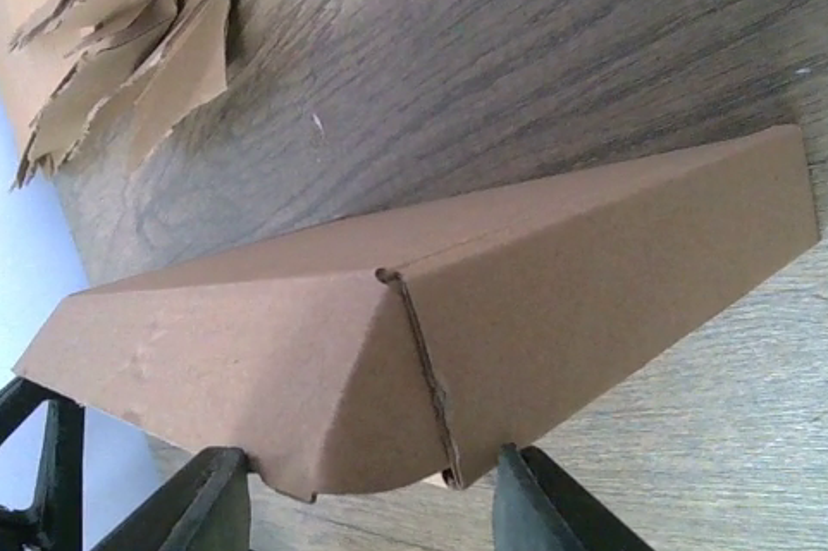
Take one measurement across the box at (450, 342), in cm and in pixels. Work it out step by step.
Actual span ≈ 14.4 cm
Endpoints: (115, 414), (770, 275)
Span in the image = √((770 - 115)² + (414 - 275)²) = 670 px
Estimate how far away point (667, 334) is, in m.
0.123
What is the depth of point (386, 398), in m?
0.087
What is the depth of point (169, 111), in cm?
37.6
